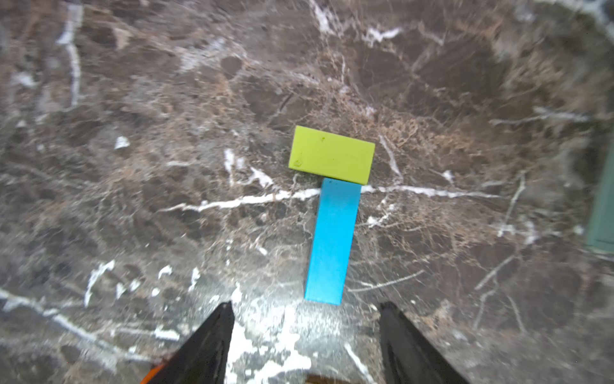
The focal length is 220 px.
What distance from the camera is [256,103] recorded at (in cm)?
16.9

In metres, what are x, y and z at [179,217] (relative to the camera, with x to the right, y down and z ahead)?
(-0.101, 0.019, 0.174)

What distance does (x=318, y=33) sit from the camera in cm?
16.7

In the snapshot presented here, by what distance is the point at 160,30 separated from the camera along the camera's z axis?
164 millimetres

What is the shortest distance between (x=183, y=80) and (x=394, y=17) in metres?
0.171

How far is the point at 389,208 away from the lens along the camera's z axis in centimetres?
17.7

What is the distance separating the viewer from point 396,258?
180mm

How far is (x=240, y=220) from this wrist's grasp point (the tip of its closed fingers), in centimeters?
10.0

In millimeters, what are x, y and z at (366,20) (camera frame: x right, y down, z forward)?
(48, -124, 167)

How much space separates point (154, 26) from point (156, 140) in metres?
0.080

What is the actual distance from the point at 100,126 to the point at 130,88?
0.037 meters

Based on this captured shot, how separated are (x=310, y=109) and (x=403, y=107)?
0.074 meters

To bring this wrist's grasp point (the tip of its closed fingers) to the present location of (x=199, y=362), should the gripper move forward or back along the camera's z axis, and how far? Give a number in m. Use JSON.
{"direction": "back", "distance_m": 0.028}

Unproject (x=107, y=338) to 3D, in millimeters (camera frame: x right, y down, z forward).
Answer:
(-164, 114, 179)

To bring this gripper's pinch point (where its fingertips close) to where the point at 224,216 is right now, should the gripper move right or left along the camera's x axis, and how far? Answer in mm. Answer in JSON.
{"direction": "left", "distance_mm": 66}

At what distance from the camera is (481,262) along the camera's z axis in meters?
0.183

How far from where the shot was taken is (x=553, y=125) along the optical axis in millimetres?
176

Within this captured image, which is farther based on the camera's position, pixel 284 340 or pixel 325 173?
pixel 284 340

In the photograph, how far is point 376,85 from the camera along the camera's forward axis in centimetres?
17.0

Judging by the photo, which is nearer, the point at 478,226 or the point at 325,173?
the point at 325,173

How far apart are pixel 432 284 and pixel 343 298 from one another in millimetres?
76

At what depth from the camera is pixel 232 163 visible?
0.564ft

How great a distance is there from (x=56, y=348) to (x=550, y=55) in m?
0.462

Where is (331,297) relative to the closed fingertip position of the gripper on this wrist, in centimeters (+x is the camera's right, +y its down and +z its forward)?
(2.0, 2.5, 7.0)
